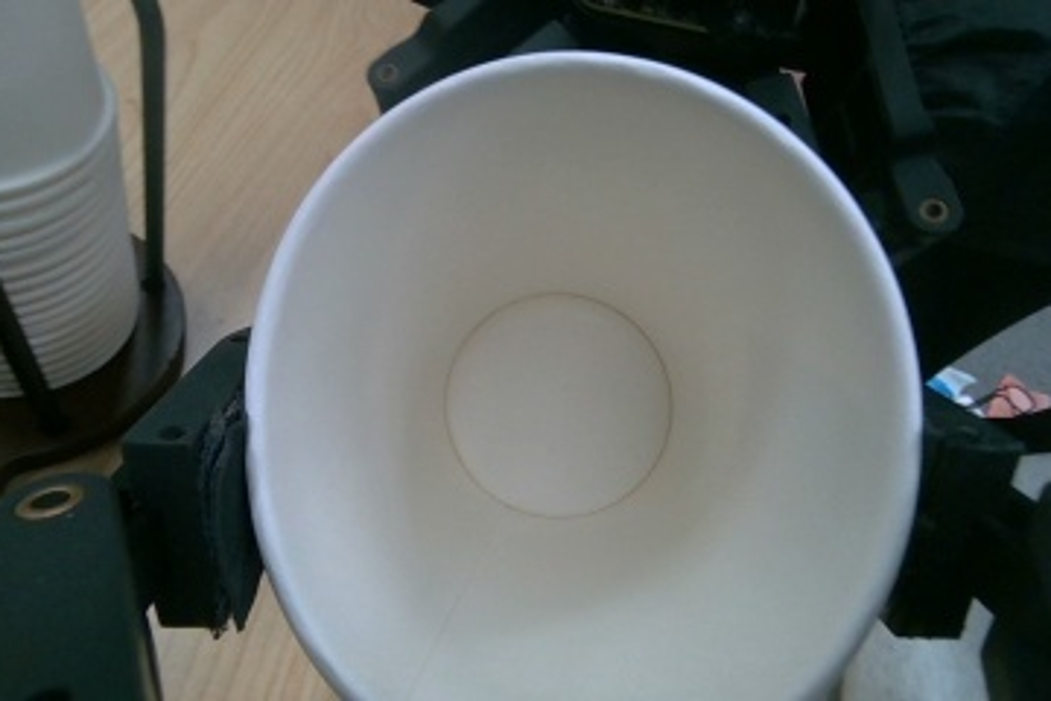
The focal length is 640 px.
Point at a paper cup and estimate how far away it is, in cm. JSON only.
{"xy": [576, 381], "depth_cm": 10.7}
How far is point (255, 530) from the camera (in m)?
0.07
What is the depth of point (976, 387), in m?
1.58
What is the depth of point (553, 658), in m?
0.07
